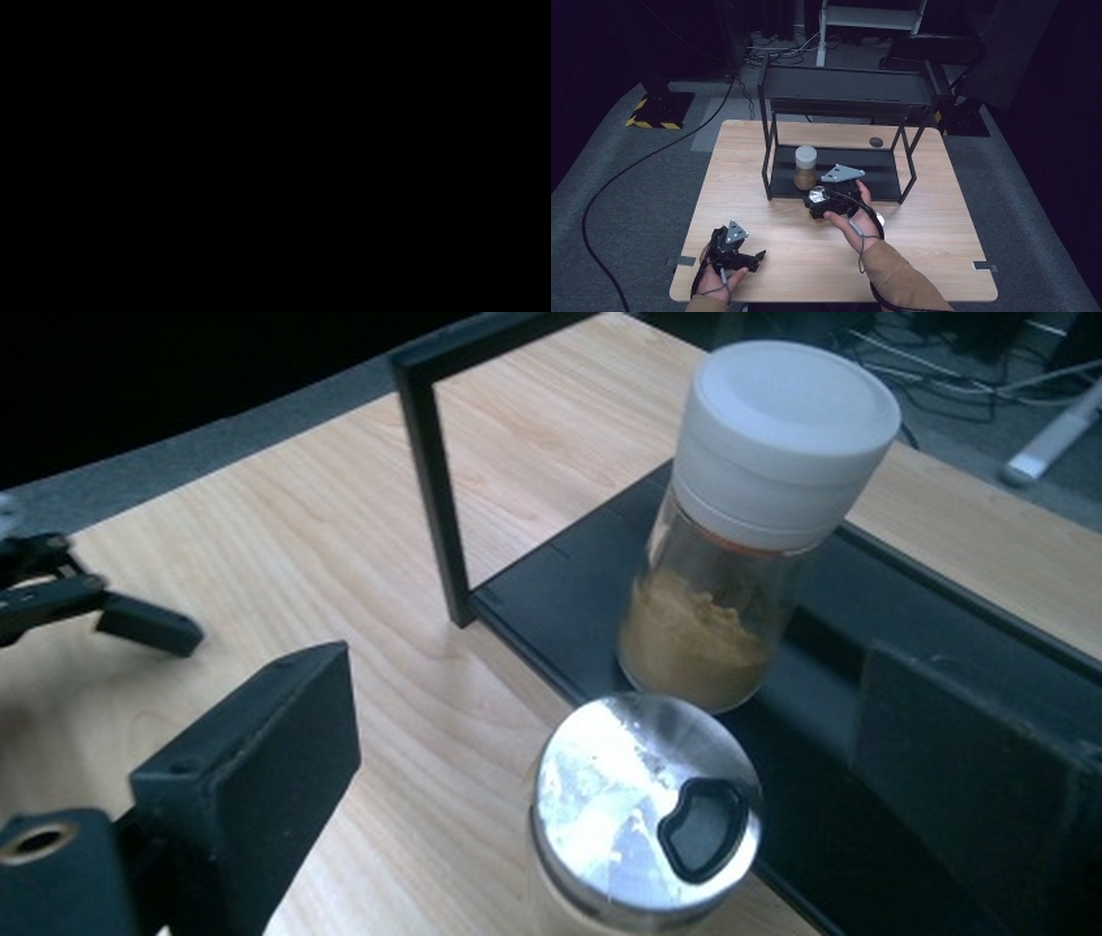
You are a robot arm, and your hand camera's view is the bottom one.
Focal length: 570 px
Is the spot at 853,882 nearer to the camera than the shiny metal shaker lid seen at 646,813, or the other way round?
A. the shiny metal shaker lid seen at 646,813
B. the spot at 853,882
A
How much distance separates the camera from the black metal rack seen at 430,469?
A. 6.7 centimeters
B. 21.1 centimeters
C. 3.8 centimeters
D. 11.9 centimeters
B
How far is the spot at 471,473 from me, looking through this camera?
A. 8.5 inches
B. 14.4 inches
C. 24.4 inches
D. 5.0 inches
B
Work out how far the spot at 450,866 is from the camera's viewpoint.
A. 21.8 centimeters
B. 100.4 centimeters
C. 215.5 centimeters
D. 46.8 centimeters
A
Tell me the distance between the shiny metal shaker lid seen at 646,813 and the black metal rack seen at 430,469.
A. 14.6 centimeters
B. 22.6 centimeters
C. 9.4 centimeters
A
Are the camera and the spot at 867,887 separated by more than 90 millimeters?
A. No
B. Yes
B
